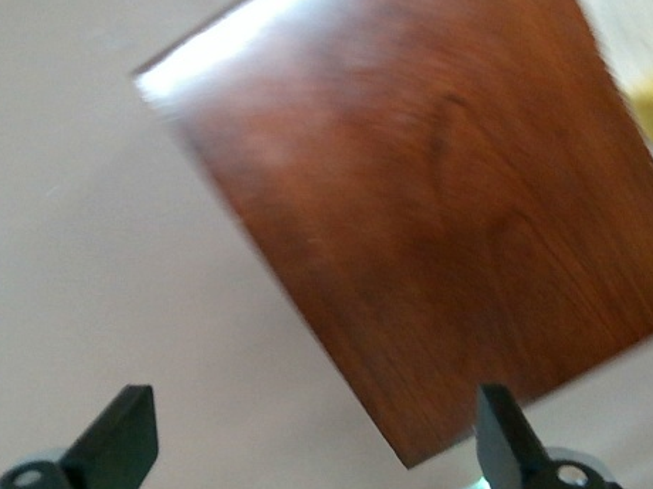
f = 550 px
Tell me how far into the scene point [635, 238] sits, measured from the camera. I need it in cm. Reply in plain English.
About 36.9 centimeters from the camera.
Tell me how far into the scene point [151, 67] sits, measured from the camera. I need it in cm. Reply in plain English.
About 33.6 centimeters from the camera.
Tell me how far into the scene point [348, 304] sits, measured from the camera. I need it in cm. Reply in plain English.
About 38.0 centimeters from the camera.
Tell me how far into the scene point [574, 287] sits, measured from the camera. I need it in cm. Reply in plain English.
About 37.8 centimeters from the camera.
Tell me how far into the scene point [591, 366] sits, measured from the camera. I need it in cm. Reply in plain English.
About 39.6 centimeters from the camera.
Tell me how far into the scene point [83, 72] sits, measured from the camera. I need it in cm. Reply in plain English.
About 53.6 centimeters from the camera.
